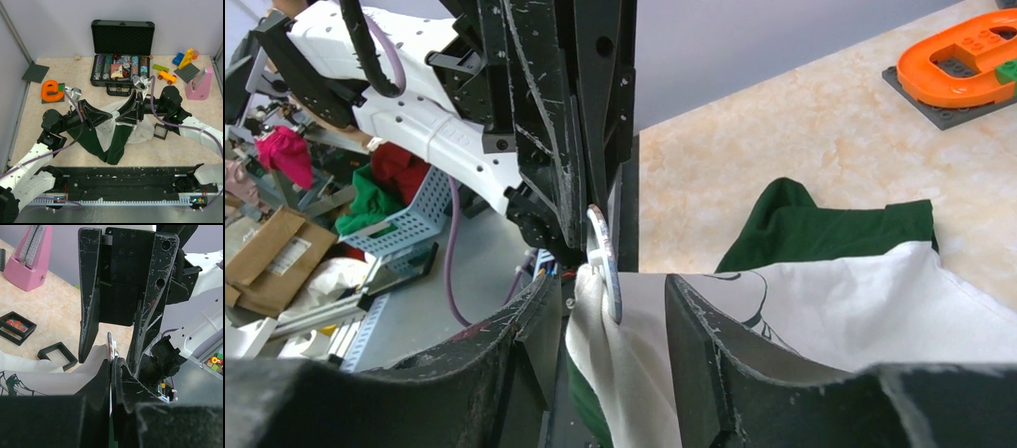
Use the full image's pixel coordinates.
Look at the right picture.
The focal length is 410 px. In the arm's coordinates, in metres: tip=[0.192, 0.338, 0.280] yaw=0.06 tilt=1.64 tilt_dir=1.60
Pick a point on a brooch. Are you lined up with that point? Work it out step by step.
Brooch: pixel (603, 254)
Where the gripper would land if lowered straight down: (610, 282)
Error right in the picture: about 0.005 m
Error up in the picture: about 0.002 m
Picture right, in the arm's axes = (cos(yaw), sin(yaw)) = (cos(0.06), sin(0.06)) = (0.998, 0.060)
Picture up, in the arm's axes = (-sin(yaw), cos(yaw)) = (-0.060, 0.998)
Move = error right * picture right + error up * picture up = 0.005 * (0.998, 0.060) + 0.002 * (-0.060, 0.998) = (0.005, 0.002) m
Goal = tip + move = (0.192, 0.338) + (0.005, 0.002) = (0.197, 0.340) m
Length of the move = sqrt(0.005^2 + 0.002^2) = 0.005 m
Lined up (within 0.02 m)? 0.005 < 0.02, so yes
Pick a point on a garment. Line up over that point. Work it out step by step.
Garment: pixel (823, 309)
Where the gripper would land if lowered straight down: (610, 282)
Error right in the picture: about 0.087 m
Error up in the picture: about 0.104 m (as if seen from straight overhead; perspective puts the point's pixel below the landing spot)
Picture right, in the arm's axes = (cos(yaw), sin(yaw)) = (cos(0.06), sin(0.06)) = (0.998, 0.060)
Picture up, in the arm's axes = (-sin(yaw), cos(yaw)) = (-0.060, 0.998)
Move = error right * picture right + error up * picture up = 0.087 * (0.998, 0.060) + 0.104 * (-0.060, 0.998) = (0.081, 0.109) m
Goal = tip + move = (0.192, 0.338) + (0.081, 0.109) = (0.273, 0.447) m
Length of the move = sqrt(0.081^2 + 0.109^2) = 0.136 m
Lined up to begin with (within 0.02 m)? 0.136 >= 0.02, so no
